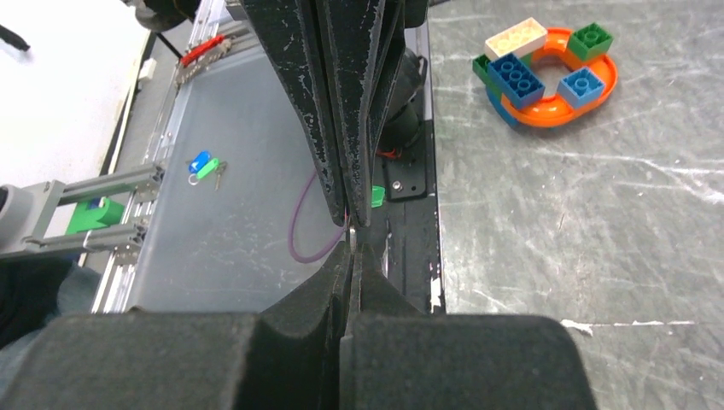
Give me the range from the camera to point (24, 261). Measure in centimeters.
around 80 cm

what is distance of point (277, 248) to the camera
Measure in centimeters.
around 51 cm

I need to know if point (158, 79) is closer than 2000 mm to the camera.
no

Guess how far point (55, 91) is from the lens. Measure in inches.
around 82 in

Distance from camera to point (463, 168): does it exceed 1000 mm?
no

